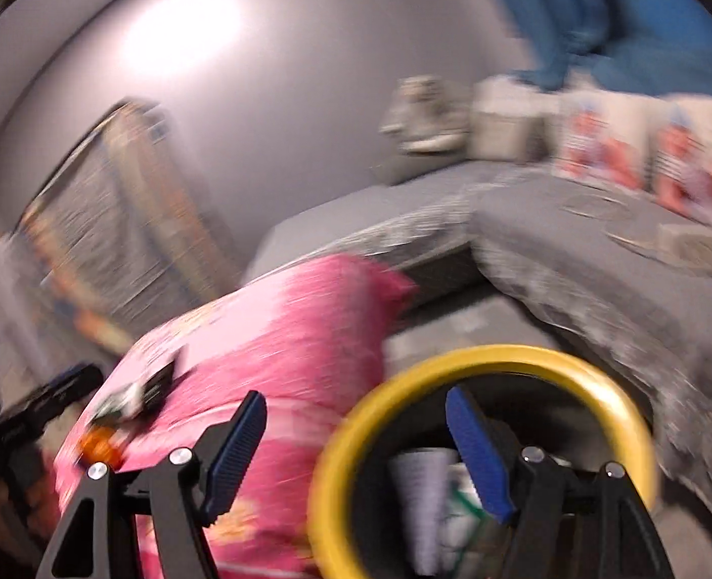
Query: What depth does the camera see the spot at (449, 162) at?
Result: around 168.0 centimeters
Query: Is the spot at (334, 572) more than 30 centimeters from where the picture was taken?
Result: no
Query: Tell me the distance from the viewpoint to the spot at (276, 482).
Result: around 22.9 centimeters
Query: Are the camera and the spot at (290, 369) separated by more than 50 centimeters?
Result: no
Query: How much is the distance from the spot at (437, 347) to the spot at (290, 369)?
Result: around 86.2 centimeters
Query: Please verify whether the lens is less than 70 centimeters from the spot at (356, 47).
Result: no
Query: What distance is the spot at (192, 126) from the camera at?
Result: around 167.0 centimeters
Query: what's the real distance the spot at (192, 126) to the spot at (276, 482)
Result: around 218.0 centimeters
